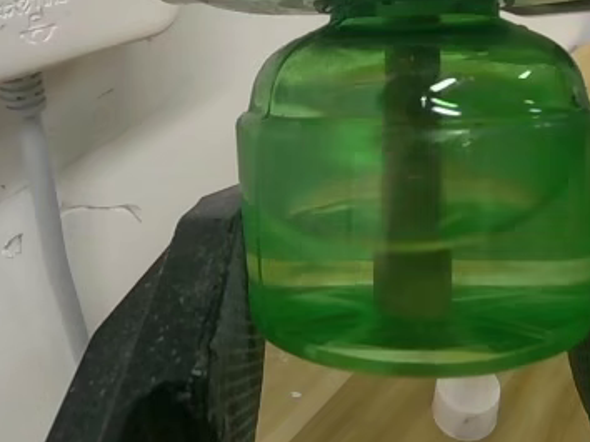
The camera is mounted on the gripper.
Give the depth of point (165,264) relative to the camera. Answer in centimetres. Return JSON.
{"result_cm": 7.4}
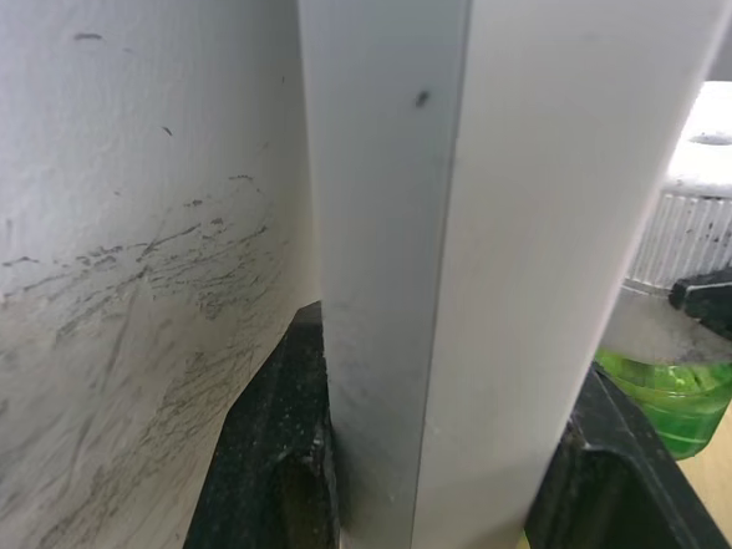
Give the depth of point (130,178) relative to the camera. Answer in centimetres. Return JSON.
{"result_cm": 7.2}
